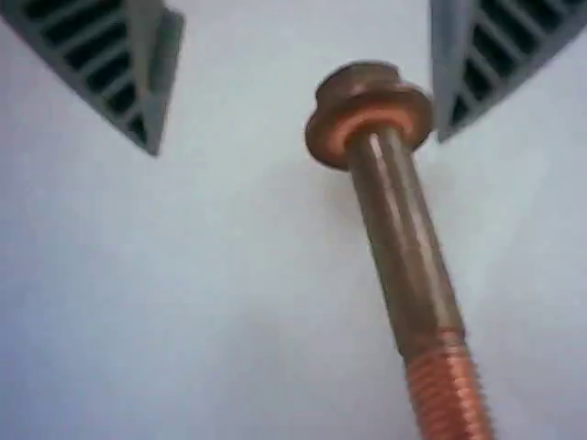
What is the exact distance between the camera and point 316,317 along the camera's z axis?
0.201m

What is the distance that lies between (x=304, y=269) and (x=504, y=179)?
90mm

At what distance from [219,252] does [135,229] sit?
0.122 ft

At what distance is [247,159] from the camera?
162 millimetres

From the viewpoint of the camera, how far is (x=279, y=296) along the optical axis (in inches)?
7.68

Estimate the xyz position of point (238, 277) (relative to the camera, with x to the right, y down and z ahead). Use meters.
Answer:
(-0.025, 0.026, 0.189)

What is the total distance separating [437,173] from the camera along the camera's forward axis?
0.162 meters

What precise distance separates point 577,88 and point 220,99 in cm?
12.5

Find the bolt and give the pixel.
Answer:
[395,248]

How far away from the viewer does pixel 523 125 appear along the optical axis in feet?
0.497

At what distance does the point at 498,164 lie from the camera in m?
0.160

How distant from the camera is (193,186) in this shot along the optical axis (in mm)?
168

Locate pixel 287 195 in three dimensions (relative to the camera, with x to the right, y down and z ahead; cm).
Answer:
(-0.2, -1.0, 16.9)

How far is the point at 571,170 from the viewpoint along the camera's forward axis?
0.160 meters

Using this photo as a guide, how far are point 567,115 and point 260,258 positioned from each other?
0.131m
